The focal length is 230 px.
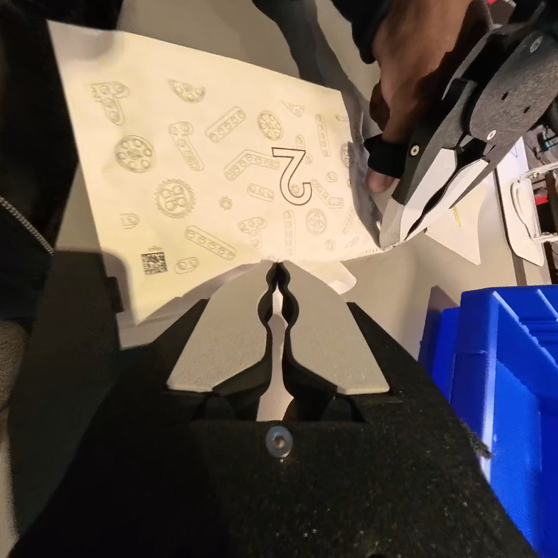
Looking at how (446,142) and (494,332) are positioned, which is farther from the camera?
(494,332)

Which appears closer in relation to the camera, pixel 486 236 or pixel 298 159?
pixel 298 159

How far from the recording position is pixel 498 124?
14.7 centimetres

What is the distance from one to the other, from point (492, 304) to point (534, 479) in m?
0.276

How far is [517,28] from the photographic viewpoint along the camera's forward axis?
0.114 m

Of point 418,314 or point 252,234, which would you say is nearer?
point 252,234

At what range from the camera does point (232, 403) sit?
69 millimetres

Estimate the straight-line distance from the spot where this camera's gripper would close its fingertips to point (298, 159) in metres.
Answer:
0.090

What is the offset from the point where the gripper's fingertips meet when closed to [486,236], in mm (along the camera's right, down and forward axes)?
(319, -56, 214)

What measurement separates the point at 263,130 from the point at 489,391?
0.842 ft

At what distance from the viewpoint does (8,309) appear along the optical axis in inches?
4.77

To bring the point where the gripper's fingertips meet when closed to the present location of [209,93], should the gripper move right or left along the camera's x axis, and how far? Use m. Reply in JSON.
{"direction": "left", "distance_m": 0.042}

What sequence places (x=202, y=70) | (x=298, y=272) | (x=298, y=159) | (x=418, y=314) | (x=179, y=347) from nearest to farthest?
(x=179, y=347) < (x=298, y=272) < (x=202, y=70) < (x=298, y=159) < (x=418, y=314)

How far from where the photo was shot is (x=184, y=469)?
4.5cm

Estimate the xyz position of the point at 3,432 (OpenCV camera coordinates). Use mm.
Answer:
(-109, 61, 92)

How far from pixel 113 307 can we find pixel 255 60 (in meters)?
0.214

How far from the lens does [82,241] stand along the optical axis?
11.5 centimetres

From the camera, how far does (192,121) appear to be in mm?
138

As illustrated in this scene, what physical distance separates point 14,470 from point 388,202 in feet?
0.875

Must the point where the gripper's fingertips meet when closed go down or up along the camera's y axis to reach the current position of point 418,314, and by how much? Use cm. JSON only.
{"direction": "down", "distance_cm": 4.5}

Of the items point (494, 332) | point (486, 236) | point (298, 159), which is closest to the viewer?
point (298, 159)

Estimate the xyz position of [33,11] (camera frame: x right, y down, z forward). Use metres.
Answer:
(-0.118, -0.128, 0.112)

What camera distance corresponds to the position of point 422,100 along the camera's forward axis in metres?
0.157

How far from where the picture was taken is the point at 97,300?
0.114m

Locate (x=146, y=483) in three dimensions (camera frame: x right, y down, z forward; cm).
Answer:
(-2.5, 3.8, 4.4)

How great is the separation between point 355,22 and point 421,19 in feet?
0.190

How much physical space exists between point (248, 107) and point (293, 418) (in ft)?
0.680
